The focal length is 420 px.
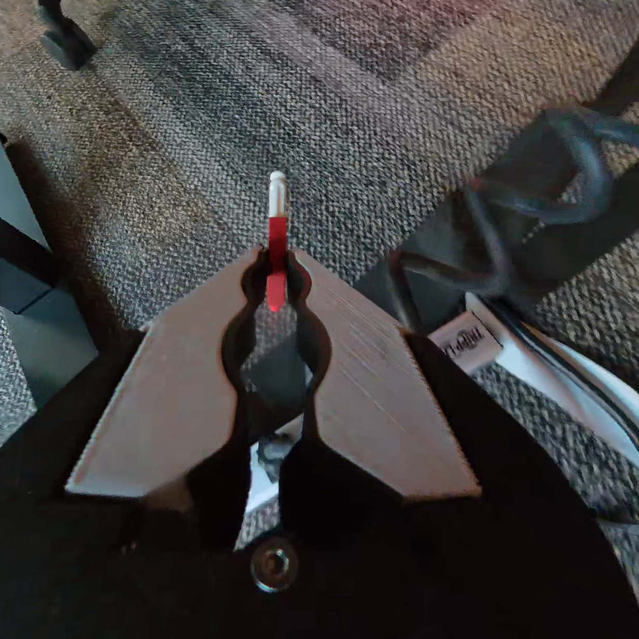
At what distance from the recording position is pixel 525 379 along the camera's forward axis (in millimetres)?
343

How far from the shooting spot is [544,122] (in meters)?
0.397

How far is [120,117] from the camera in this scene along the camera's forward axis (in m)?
0.548

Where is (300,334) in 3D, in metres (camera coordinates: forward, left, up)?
(0.109, 0.006, -0.003)

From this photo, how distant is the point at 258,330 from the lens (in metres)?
0.404

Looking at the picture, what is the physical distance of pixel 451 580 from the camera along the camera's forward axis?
5.5 centimetres

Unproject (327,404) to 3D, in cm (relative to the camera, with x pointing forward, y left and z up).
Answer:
(8.0, -0.1, -1.6)

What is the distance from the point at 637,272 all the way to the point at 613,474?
0.164 m

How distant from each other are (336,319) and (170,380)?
0.041 m

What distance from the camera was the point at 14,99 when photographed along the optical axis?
60.8 cm

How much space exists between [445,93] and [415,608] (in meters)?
0.524

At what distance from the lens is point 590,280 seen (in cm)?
37.4

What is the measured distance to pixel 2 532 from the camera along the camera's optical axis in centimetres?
5.7

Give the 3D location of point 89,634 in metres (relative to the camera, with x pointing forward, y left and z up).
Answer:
(0.046, 0.025, -0.034)

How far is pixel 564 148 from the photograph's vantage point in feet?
1.291

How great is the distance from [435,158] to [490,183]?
69 millimetres
